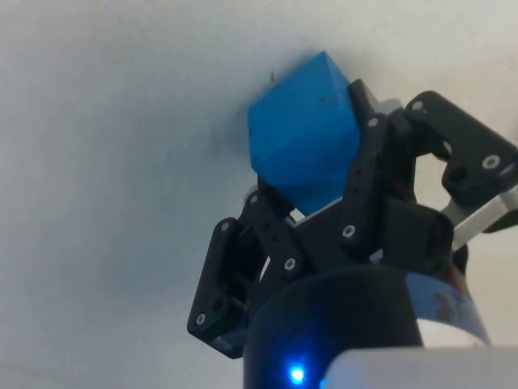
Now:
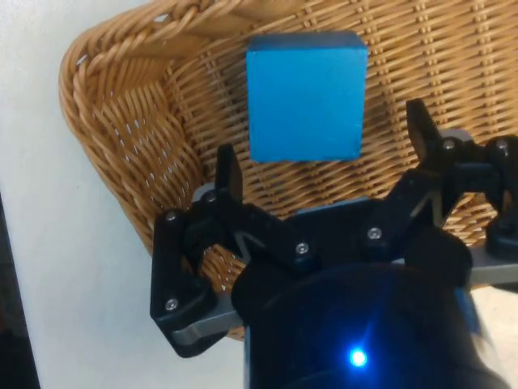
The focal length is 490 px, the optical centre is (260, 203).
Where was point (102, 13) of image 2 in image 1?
out of view
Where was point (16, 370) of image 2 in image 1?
out of view
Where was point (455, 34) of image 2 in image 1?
out of view
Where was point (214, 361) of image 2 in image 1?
out of view
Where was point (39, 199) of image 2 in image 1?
out of view
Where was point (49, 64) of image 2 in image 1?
out of view
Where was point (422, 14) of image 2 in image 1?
out of view
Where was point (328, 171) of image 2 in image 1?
out of view
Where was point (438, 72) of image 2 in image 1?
out of view
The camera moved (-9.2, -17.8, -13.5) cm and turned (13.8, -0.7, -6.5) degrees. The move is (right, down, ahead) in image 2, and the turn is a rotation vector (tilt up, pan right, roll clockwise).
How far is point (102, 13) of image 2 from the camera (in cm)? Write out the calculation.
Same point in image 1: out of view, so can't triangulate
Depth ≈ 26.5 cm
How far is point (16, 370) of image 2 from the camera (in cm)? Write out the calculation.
Same point in image 1: out of view, so can't triangulate
Depth ≈ 145.8 cm
